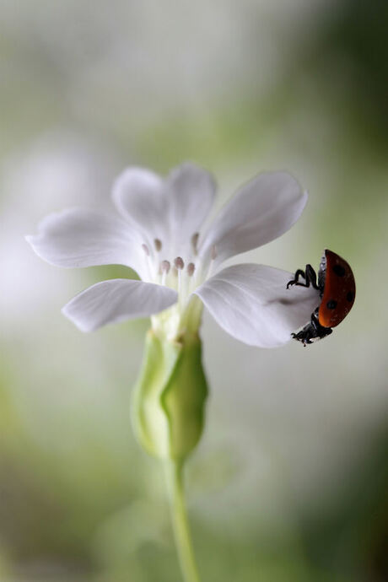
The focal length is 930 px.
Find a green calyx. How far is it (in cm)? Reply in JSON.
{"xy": [169, 396], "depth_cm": 8.0}
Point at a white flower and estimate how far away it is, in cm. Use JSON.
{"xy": [184, 255], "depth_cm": 8.7}
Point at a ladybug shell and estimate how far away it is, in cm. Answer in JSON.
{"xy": [336, 290], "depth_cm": 7.5}
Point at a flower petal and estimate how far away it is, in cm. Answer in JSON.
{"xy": [258, 303], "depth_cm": 7.3}
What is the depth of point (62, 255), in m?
0.079
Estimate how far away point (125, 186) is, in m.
0.089
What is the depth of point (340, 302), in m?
0.075
